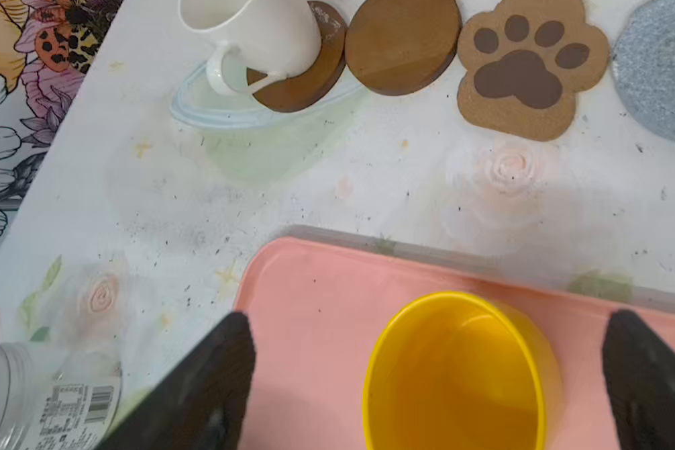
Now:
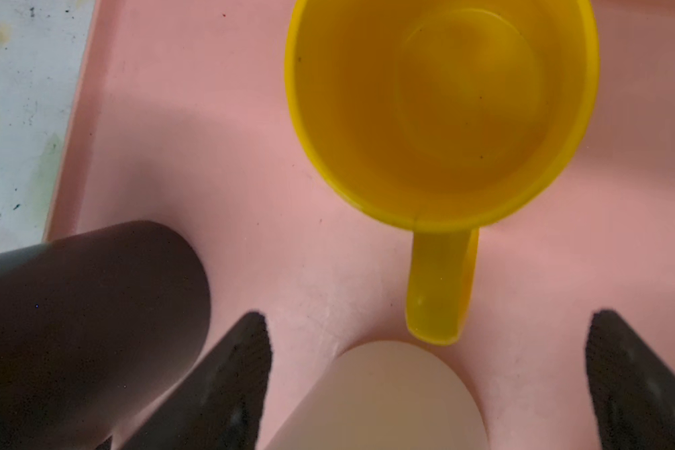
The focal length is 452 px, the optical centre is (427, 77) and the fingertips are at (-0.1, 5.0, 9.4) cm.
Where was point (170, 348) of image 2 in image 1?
out of view
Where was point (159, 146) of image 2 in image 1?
[264, 421]
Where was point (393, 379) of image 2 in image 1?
out of view
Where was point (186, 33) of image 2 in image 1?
[292, 324]
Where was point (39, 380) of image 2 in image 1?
out of view
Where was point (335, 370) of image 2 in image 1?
out of view
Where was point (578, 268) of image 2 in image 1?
out of view
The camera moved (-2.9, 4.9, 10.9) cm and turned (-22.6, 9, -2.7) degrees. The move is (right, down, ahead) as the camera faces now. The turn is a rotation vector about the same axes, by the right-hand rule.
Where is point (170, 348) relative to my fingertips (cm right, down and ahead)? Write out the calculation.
In image 1: out of view, so can't triangulate
Depth ≈ 19.8 cm
Right of the camera ≈ -11.3 cm
Down from the camera ≈ 11.1 cm
Offset = (right, down, depth) − fingertips = (-11.3, 11.1, 19.8) − (-0.1, 5.0, 9.4) = (-11.2, 6.1, 10.4) cm
Is that point where the fingertips would close? no
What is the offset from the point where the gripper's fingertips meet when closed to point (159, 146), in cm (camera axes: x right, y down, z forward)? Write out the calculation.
In image 1: (264, 421)
Lens distortion: small, but non-square pixels can throw off triangulation
Depth ≈ 23.8 cm
Right of the camera ≈ -14.1 cm
Down from the camera ≈ 3.3 cm
Offset = (right, down, depth) − fingertips = (-14.1, 3.3, 23.8) − (-0.1, 5.0, 9.4) = (-14.0, -1.7, 14.4) cm
Is that point where the fingertips would close? no
